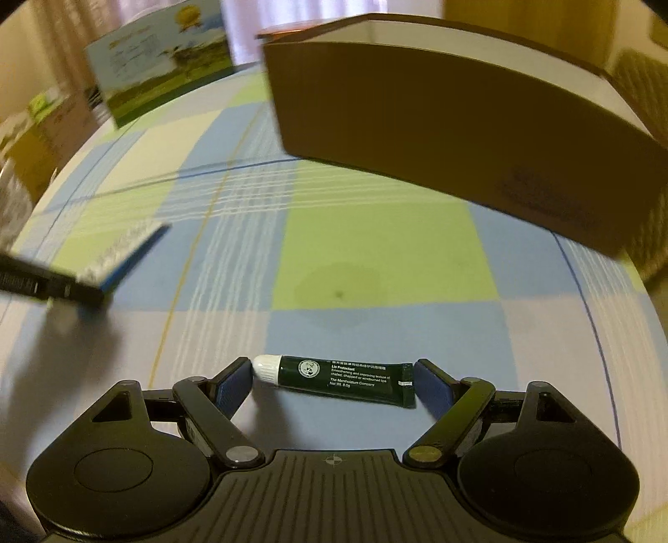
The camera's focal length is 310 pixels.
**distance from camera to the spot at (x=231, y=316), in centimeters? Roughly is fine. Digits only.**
19

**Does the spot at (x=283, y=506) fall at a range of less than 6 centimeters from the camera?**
yep

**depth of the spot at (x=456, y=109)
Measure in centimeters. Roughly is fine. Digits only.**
18

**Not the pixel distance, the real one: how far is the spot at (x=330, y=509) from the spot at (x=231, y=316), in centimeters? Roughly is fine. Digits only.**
16

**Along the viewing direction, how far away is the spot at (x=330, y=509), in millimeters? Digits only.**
43

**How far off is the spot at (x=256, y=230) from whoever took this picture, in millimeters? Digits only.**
236

